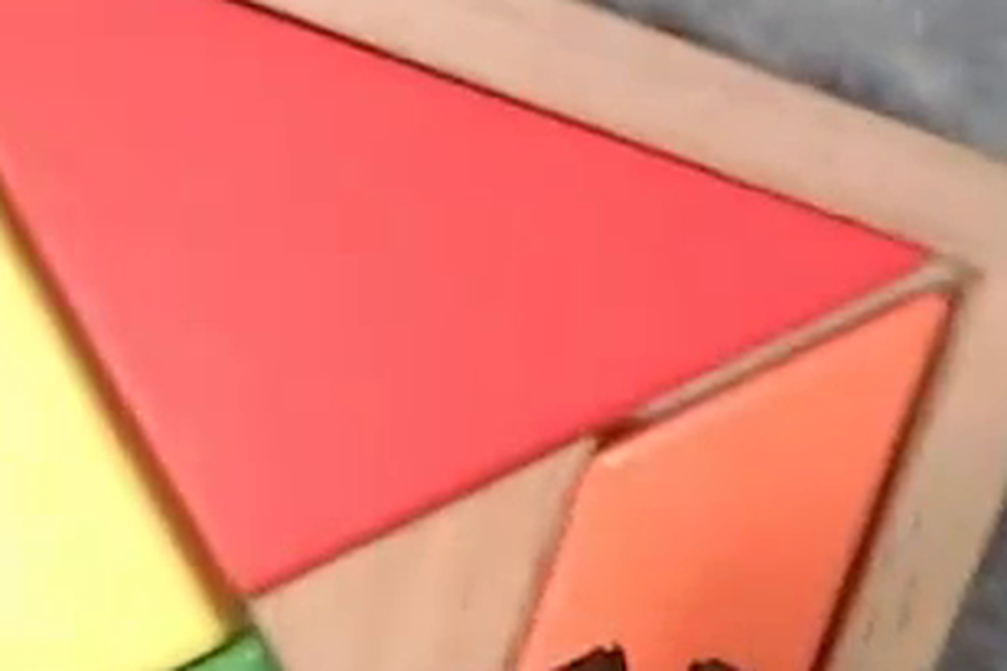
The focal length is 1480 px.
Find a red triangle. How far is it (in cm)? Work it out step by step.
Location: (356, 281)
Opposite edges: (209, 543), (385, 56)
Span in pixels = √((385 − 209)² + (543 − 56)²) = 518 px
Physical span ≈ 4.5 cm
Depth = focal length × physical span ÷ span in pixels = 1480 × 4.5 ÷ 518 = 12.9 cm
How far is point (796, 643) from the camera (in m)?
0.138
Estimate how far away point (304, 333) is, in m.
0.129
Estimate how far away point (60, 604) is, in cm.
13.0
